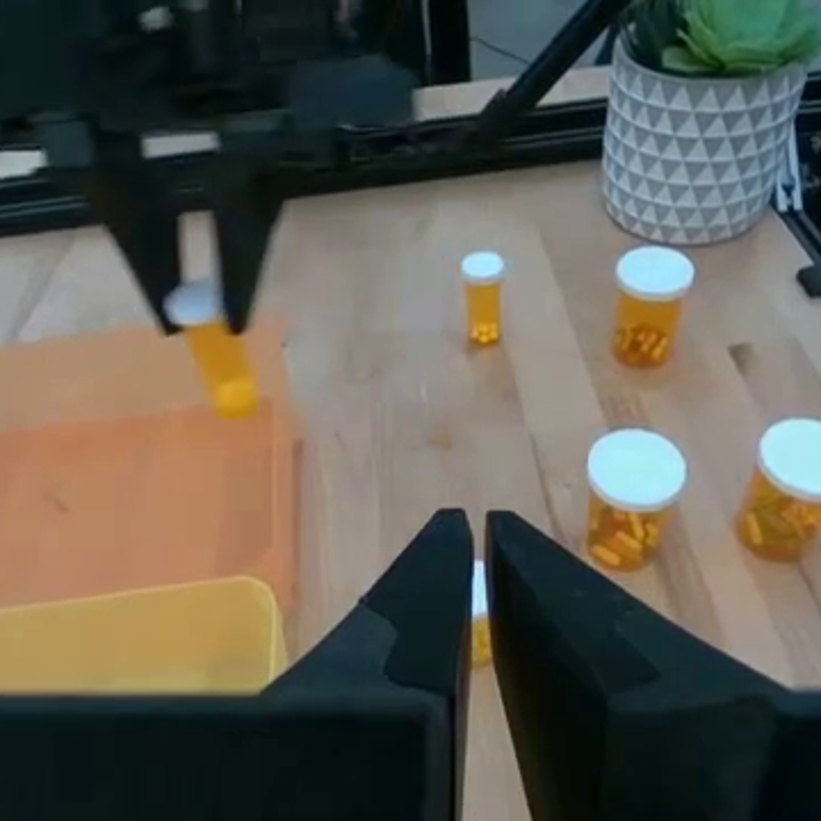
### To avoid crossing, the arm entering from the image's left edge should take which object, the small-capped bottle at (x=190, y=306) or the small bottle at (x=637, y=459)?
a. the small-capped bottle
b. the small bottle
a

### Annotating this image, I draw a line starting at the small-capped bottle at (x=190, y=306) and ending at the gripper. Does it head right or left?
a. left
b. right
b

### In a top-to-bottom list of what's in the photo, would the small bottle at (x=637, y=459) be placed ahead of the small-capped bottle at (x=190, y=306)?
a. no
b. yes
a

